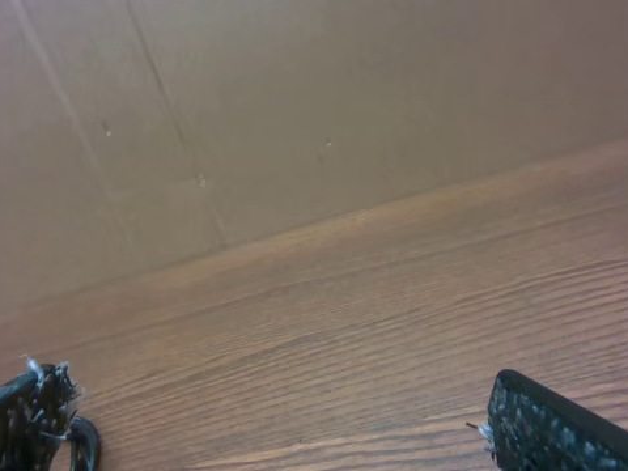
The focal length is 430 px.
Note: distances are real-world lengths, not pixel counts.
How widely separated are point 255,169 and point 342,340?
0.307 metres

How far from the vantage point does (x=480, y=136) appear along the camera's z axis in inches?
23.52

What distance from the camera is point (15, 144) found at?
0.576 meters

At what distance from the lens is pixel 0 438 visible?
0.067m

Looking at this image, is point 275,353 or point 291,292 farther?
point 291,292

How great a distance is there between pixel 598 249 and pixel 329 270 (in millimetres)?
268

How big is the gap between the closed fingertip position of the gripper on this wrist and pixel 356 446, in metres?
0.230

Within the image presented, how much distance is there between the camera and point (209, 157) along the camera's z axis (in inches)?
23.50

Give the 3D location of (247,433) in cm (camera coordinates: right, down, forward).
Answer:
(-5.2, 15.5, 32.8)

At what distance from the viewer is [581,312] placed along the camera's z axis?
346mm

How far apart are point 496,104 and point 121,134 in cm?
51.5

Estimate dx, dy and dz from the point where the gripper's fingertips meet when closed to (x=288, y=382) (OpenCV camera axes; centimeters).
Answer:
(-1.6, 9.2, 27.0)

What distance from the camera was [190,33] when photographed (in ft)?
1.737

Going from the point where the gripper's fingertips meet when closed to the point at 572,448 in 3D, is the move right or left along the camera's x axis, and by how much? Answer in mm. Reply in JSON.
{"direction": "right", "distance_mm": 49}

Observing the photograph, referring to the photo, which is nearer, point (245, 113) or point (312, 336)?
point (312, 336)

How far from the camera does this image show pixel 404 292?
433 millimetres

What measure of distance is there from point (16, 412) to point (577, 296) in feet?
1.302

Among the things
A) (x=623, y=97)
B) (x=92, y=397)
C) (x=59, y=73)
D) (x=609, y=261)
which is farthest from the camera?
(x=623, y=97)

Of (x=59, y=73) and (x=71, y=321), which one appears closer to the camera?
(x=59, y=73)

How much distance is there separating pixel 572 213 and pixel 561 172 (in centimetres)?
11.3

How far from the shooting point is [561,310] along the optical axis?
35.3 cm

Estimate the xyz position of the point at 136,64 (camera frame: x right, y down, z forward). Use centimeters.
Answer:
(-23.4, -22.6, 54.2)

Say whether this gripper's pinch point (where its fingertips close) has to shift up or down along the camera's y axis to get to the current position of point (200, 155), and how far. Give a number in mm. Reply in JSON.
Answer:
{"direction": "up", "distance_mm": 149}

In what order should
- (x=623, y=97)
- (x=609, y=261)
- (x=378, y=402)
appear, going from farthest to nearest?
1. (x=623, y=97)
2. (x=609, y=261)
3. (x=378, y=402)

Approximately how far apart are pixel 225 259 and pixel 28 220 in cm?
31.8

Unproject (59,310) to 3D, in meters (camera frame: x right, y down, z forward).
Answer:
(-0.395, 0.117, 0.630)

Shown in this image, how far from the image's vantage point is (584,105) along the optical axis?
0.583 meters
